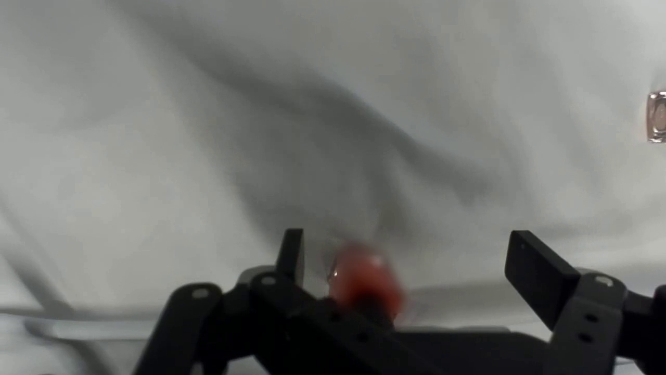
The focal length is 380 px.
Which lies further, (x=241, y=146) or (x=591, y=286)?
(x=241, y=146)

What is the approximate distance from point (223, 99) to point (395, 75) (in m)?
0.087

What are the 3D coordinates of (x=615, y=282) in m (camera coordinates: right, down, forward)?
(0.084, 0.028, 0.115)

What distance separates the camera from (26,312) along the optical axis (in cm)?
21.2

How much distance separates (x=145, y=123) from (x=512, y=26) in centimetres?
19.1

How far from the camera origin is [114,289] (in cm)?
21.1

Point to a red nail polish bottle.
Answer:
(367,278)

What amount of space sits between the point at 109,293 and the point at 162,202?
0.200ft

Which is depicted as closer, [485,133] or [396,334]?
[396,334]

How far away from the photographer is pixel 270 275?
0.116 m

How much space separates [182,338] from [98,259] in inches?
5.90

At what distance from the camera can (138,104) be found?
19.4 cm

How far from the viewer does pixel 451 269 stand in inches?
8.32

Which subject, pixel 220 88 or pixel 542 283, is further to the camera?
pixel 220 88

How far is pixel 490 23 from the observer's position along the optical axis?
0.189 meters

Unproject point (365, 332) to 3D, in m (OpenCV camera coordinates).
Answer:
(0.007, 0.032, 0.086)

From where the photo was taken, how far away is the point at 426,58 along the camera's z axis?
192 millimetres

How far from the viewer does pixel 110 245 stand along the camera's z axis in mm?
206
